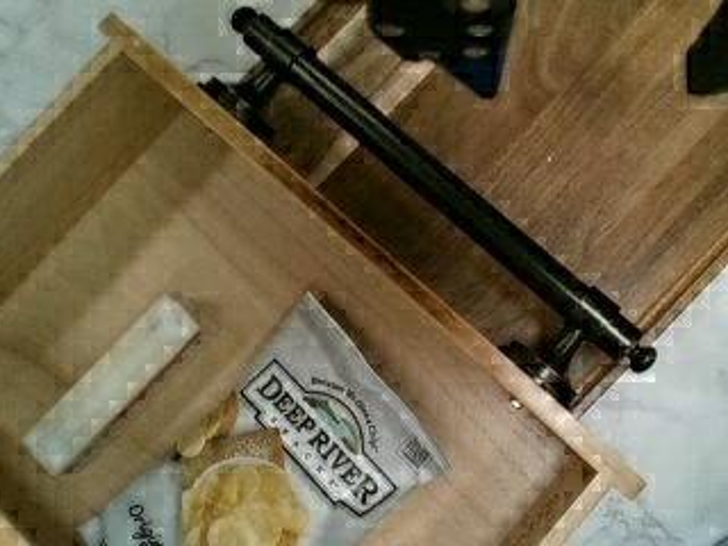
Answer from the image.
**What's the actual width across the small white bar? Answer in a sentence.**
The small white bar is approximately 0.030 metres in width.

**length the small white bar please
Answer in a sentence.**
Lengthwise, the small white bar comes in at around 0.116 metres.

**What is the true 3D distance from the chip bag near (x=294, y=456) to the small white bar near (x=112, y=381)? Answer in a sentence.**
In the real scene, the chip bag and the small white bar are separated by 0.115 metres, point to point.

